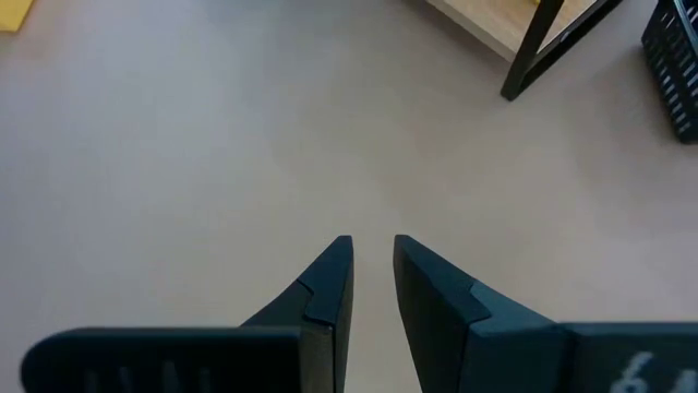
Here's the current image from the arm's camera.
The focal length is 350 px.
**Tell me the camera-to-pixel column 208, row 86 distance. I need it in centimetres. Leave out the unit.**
31.5

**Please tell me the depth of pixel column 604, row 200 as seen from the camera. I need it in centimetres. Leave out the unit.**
23.1

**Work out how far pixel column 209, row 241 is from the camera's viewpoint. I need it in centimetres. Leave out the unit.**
27.3

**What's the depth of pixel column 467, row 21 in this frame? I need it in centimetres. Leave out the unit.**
24.4

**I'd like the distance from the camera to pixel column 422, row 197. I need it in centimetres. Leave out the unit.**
25.3

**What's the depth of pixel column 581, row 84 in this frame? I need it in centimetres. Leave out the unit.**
25.5

